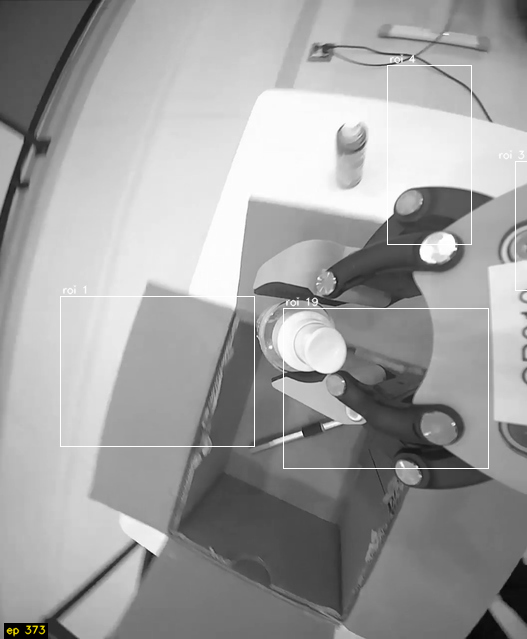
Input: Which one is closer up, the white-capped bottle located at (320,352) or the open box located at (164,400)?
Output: white-capped bottle
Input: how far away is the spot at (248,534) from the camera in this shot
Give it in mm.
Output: 338
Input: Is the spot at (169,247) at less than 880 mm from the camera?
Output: no
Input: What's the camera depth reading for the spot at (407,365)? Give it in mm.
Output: 229
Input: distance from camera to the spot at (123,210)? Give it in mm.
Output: 1380
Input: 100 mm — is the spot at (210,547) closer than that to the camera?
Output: no
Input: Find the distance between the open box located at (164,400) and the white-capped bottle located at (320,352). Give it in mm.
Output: 266
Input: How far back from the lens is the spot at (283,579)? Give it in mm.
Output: 286
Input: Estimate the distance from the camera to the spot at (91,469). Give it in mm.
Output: 1368
